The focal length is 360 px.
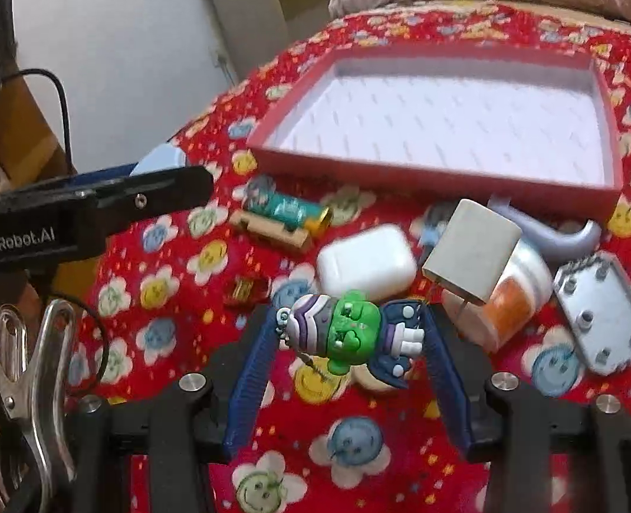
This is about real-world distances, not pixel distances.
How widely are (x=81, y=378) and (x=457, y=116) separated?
38.5 cm

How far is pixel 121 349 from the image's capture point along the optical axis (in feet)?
0.824

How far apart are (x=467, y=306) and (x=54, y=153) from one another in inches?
45.43

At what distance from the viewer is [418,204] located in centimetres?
23.6

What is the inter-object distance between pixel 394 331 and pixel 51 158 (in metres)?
1.127

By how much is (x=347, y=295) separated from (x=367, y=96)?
27.2 cm

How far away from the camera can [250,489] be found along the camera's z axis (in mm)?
164

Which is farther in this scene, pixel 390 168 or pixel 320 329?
pixel 390 168

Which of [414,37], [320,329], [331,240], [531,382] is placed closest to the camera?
[320,329]

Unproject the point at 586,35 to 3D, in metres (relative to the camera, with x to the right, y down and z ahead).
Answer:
(0.385, -0.311, 0.339)

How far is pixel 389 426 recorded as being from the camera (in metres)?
0.166

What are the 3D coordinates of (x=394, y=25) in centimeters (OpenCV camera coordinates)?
(12.1, -36.8, 48.6)

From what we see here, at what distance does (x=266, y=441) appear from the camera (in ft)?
0.590

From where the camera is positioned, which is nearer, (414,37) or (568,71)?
(568,71)

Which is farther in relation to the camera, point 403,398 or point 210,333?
point 210,333

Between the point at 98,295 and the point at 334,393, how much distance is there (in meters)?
0.235

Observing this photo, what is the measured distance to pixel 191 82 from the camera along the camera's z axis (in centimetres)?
138.4

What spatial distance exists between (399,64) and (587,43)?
11.76 inches

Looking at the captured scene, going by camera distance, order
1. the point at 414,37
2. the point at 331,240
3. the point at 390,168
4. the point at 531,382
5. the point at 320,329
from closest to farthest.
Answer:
1. the point at 320,329
2. the point at 531,382
3. the point at 390,168
4. the point at 331,240
5. the point at 414,37

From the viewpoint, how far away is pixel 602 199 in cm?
16.0

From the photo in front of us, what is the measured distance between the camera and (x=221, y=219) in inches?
11.77

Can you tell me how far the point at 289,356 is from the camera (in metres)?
0.205

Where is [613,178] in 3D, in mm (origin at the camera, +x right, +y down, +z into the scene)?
(186, -45, 168)
